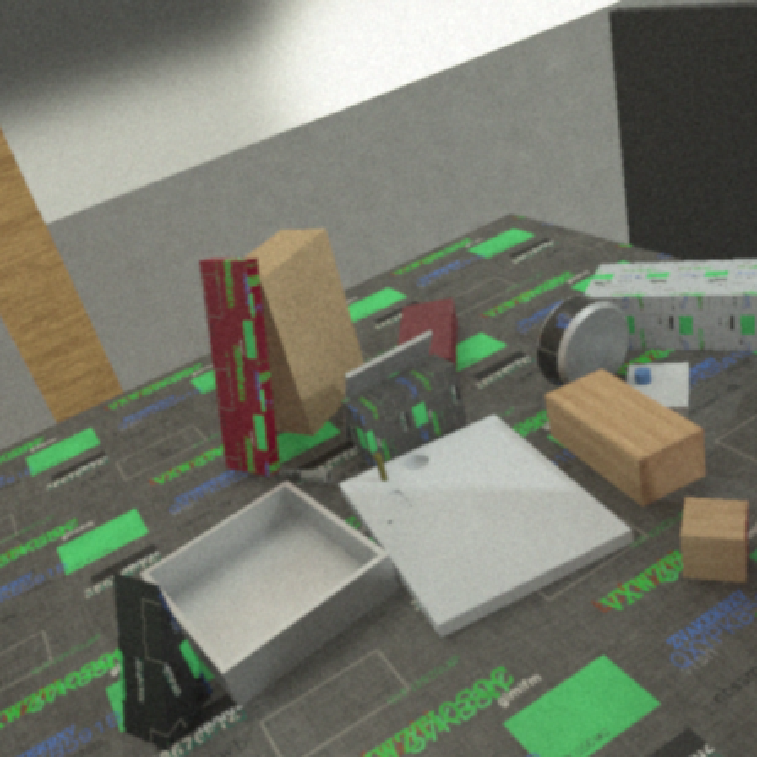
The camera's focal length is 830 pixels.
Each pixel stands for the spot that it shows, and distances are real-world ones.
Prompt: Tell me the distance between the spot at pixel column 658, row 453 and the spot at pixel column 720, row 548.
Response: around 9.1 centimeters

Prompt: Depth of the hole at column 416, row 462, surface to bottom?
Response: around 0.8 centimeters

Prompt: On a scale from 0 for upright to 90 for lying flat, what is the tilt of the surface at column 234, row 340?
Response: around 18 degrees

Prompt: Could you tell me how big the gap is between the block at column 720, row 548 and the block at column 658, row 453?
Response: around 4.4 centimeters

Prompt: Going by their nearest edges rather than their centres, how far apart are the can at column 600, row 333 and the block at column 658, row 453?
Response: around 2.4 centimeters

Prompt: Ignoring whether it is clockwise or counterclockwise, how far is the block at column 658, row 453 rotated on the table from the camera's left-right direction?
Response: around 66 degrees

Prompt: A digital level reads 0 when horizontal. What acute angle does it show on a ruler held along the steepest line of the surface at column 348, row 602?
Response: around 90 degrees

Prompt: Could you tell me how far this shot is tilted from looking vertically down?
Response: around 61 degrees

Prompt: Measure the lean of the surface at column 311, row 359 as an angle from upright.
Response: around 0 degrees

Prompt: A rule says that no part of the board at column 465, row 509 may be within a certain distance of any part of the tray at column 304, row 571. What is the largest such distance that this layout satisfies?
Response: around 0.4 centimeters

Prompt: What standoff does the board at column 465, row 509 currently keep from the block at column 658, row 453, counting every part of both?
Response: around 2.6 centimeters

